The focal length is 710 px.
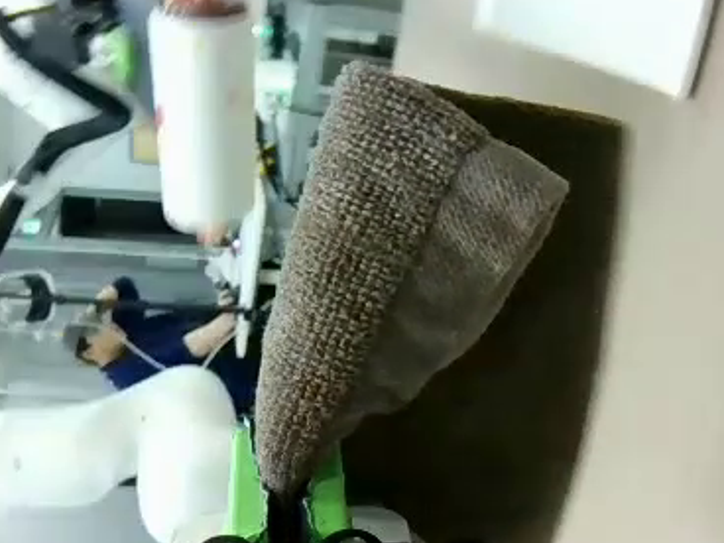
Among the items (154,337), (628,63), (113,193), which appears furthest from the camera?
(113,193)

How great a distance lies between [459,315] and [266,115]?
2070 millimetres

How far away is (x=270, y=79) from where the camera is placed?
6.800ft

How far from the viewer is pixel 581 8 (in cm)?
33.6

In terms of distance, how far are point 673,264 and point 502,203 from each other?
0.26 meters

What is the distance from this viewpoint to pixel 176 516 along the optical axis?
0.63 metres

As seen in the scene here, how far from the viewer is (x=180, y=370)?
80.6 centimetres

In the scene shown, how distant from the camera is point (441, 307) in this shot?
0.398ft

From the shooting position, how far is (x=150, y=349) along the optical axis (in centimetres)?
254.1

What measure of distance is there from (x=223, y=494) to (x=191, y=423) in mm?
93

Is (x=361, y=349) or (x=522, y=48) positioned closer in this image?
(x=361, y=349)

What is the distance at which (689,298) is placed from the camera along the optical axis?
32.9 cm

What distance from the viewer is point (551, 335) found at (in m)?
0.15

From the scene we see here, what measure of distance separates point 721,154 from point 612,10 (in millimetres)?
88

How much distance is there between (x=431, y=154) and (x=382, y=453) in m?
0.07

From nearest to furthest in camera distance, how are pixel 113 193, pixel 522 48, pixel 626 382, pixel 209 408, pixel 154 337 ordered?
pixel 626 382 < pixel 522 48 < pixel 209 408 < pixel 154 337 < pixel 113 193

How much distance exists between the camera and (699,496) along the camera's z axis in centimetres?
30.9

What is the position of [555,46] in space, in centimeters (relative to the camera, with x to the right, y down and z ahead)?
(10.2, -11.4, 35.0)

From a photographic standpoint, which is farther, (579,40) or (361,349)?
(579,40)

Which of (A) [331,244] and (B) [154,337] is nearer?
(A) [331,244]

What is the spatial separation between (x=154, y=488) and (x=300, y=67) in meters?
1.50

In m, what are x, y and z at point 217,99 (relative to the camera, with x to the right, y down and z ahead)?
(-0.062, -0.075, 0.302)

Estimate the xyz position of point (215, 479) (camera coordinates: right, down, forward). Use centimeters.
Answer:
(-13.6, 19.9, 65.8)
